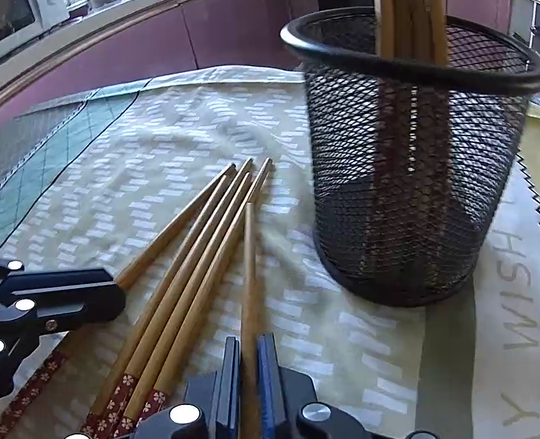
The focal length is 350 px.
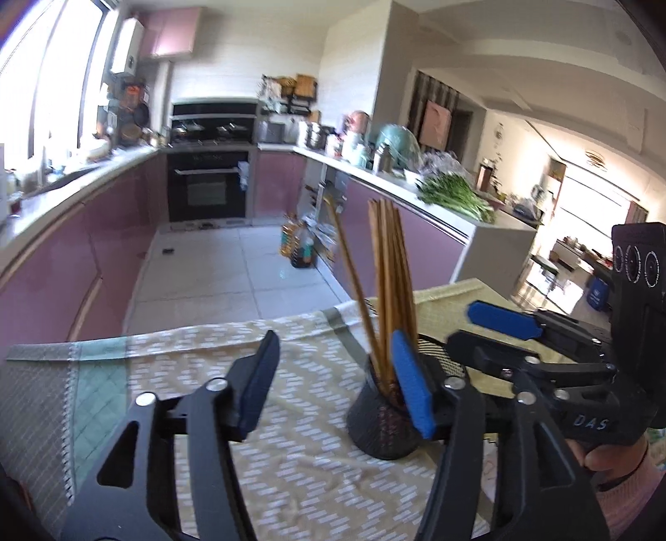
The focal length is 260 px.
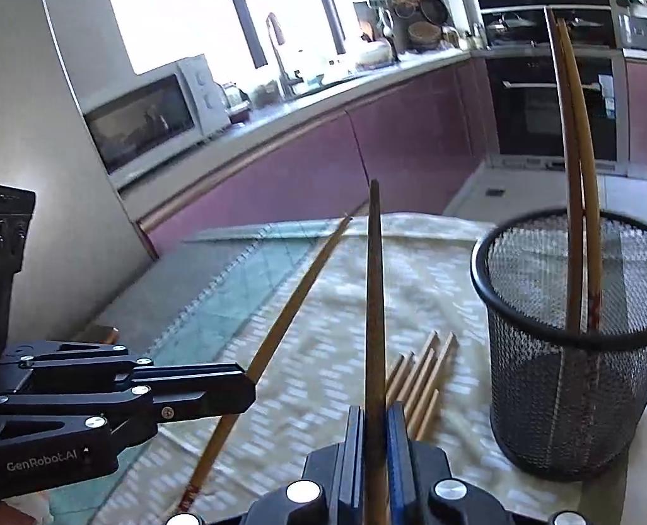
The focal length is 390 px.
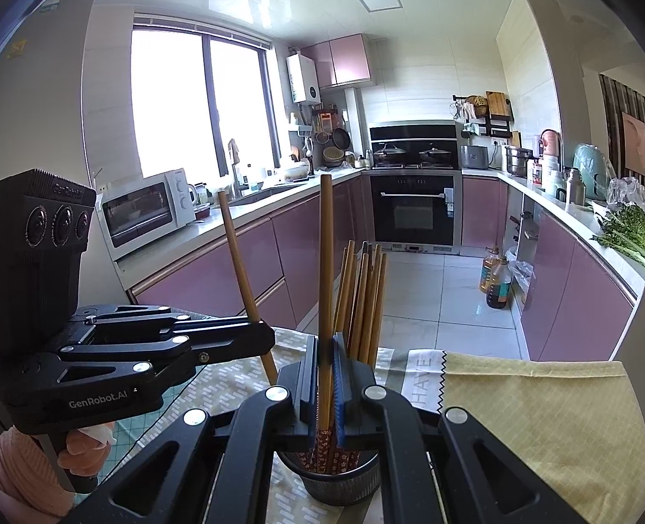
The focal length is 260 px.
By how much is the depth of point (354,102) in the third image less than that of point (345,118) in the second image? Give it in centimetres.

53.2 cm

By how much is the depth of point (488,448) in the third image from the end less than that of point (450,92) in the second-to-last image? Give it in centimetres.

158.8 cm

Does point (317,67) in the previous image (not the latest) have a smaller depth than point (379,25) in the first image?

no

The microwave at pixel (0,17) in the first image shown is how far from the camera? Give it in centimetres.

55.1 cm

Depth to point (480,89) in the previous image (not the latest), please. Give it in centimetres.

198.7 cm

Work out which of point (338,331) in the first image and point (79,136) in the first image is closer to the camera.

point (338,331) in the first image

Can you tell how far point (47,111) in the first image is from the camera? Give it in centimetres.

37.5 cm

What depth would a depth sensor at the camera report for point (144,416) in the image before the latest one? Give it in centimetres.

11.9 cm

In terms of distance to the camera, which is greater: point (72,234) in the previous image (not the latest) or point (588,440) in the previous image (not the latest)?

point (72,234) in the previous image (not the latest)

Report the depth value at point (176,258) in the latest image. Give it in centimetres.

72.6 cm

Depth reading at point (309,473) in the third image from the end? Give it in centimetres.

16.4 cm

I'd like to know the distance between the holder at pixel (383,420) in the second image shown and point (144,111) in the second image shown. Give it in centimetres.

285.1 cm

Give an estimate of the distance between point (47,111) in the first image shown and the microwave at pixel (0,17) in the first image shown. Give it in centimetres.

54.4 cm

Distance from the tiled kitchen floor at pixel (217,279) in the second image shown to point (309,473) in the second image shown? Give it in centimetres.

157.1 cm

